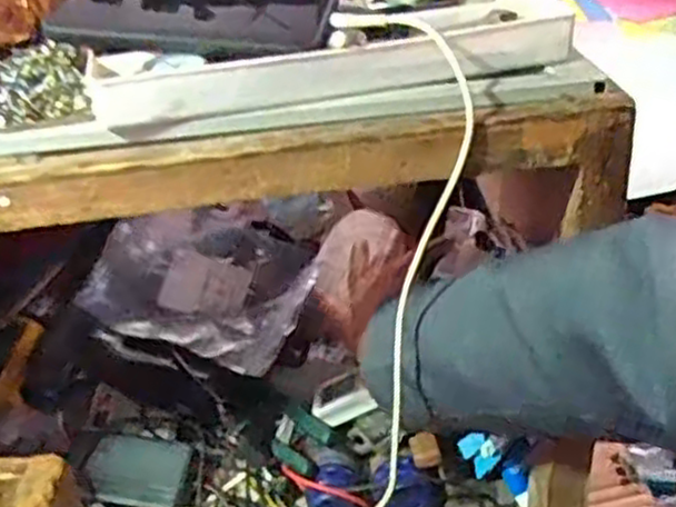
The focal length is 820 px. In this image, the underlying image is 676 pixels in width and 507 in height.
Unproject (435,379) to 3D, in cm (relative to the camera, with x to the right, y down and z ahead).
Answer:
(6.0, 7.8, 51.2)

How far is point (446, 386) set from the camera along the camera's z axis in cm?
50.4

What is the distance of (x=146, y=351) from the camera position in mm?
751

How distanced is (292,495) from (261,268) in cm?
21.6

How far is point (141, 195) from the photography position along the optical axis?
0.44 metres

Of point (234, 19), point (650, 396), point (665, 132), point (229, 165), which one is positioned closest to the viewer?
point (650, 396)

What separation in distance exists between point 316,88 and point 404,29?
6.2cm

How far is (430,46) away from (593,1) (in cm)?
170.9

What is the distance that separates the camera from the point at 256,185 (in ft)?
1.45

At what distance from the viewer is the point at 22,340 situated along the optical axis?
80.4 cm

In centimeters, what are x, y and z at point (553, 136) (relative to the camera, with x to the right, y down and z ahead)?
(11.5, -6.3, 44.4)

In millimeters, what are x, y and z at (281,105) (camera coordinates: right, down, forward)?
(-30, -80, 437)

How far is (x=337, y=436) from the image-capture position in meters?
0.73

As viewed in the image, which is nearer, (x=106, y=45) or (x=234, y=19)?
(x=106, y=45)

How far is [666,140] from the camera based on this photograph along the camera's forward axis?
146.7 centimetres

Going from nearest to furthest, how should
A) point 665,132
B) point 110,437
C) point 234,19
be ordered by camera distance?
point 234,19 → point 110,437 → point 665,132

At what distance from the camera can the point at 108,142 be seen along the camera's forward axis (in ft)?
1.42

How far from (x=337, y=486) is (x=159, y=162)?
350 millimetres

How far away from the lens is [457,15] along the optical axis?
48.6 cm

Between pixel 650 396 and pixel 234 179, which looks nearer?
pixel 650 396

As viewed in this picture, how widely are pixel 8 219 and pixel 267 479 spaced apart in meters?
0.38

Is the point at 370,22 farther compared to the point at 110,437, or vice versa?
the point at 110,437

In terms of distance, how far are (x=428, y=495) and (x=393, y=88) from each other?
14.57 inches
